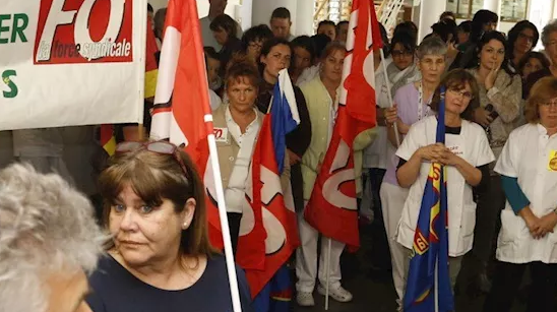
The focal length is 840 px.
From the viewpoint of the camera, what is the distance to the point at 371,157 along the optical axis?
671 cm

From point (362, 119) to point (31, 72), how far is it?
2.24m

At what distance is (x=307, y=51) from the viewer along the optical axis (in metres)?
7.16

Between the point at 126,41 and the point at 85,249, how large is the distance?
4.16 meters

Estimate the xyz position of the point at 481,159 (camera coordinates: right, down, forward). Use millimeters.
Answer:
(1187, 22, 5001)

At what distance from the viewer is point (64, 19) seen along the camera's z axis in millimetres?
5102

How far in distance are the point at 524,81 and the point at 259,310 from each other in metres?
2.92

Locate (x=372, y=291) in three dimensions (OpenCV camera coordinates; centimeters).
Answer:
(73, 105, 652)

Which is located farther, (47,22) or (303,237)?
(303,237)

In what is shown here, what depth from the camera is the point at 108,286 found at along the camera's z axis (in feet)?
7.02

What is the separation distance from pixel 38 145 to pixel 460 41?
14.2 feet

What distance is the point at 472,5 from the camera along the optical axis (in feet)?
76.7

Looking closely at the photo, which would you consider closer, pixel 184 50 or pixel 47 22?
pixel 184 50

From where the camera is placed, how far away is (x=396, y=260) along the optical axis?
213 inches

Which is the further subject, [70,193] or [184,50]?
[184,50]

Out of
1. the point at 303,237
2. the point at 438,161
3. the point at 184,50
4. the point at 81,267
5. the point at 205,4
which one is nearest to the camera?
the point at 81,267

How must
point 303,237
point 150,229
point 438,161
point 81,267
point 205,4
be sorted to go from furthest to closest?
point 205,4, point 303,237, point 438,161, point 150,229, point 81,267

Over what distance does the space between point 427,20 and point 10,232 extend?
58.5 feet

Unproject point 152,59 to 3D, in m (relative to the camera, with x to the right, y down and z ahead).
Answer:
(-0.81, -0.62, 5.44)

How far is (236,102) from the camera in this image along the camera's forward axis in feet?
17.1

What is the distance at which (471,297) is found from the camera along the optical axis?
21.3 ft

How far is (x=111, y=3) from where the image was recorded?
5.10 metres

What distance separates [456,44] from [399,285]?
4.00 meters
